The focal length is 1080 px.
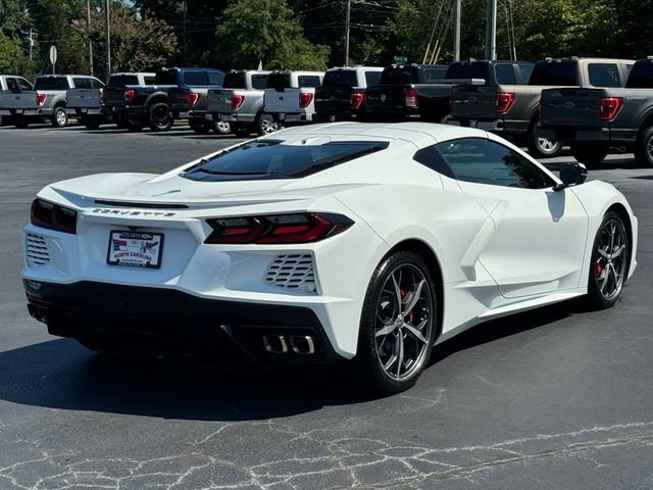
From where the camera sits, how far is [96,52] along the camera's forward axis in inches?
2731

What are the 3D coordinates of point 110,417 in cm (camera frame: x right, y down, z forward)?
(-107, 86, 536)

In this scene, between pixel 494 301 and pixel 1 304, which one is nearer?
pixel 494 301

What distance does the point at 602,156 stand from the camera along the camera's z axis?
21484 mm

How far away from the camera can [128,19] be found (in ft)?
212

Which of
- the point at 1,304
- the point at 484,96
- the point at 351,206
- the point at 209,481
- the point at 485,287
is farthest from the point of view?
the point at 484,96

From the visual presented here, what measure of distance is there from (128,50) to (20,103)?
22.9 metres

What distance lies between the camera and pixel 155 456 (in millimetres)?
4777

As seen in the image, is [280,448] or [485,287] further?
[485,287]

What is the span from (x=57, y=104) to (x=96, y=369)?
3635cm

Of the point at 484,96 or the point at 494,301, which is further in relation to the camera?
the point at 484,96

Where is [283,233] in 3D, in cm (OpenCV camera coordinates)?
(-21, -6, 519)

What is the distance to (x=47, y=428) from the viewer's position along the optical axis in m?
5.20

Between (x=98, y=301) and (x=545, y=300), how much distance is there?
3.08 m

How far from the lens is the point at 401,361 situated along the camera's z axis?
5754 millimetres

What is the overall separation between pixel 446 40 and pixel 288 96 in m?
24.6

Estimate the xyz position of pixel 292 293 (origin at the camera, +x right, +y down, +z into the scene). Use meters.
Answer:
(-0.16, 0.23, 5.14)

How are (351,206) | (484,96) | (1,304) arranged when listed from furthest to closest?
(484,96), (1,304), (351,206)

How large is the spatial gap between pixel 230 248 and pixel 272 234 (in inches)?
8.5

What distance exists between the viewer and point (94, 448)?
16.1 feet

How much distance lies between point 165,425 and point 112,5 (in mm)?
71798

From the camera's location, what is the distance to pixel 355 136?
662 centimetres

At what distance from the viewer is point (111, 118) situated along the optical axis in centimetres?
3806
